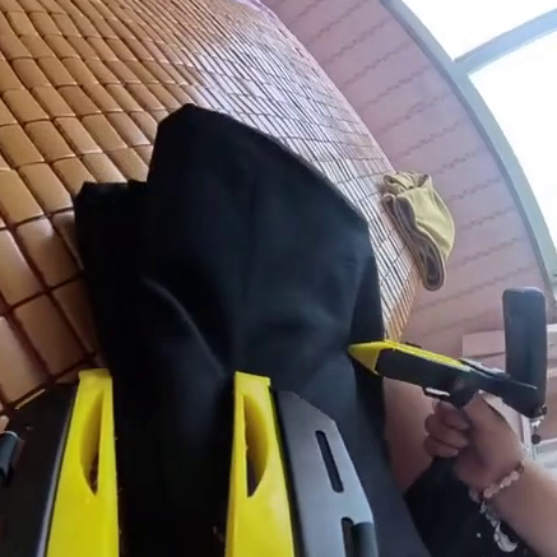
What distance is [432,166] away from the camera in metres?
1.610

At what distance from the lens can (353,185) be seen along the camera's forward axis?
70.1 cm

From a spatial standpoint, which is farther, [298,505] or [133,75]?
[133,75]

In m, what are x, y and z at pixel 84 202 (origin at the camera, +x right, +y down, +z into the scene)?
(-0.106, -0.048, 0.184)

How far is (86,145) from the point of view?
0.239 m

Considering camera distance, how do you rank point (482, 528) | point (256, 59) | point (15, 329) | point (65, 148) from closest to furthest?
point (15, 329) → point (65, 148) → point (482, 528) → point (256, 59)

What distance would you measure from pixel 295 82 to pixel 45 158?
71.8 centimetres

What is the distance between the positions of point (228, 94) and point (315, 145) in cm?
20.4

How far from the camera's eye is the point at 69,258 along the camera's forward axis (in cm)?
18.5

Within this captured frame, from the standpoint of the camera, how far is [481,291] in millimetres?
1669

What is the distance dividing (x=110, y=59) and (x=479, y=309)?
1.839 m

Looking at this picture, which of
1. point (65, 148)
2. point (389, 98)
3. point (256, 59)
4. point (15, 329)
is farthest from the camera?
point (389, 98)

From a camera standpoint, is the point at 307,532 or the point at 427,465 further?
the point at 427,465

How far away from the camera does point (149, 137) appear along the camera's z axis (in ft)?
0.985

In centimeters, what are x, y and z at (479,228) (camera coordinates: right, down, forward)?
(94.0, -26.7, 159.5)

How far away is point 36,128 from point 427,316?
1.904 meters

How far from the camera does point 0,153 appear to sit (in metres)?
0.182

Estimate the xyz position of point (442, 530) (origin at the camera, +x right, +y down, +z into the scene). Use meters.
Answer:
(0.210, 0.267, 0.331)

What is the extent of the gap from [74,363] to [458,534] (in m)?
0.433

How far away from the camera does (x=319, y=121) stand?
0.752 meters

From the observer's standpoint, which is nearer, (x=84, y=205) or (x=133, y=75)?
(x=84, y=205)

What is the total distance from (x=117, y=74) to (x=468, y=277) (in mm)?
1747

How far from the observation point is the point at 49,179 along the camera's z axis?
0.201 meters
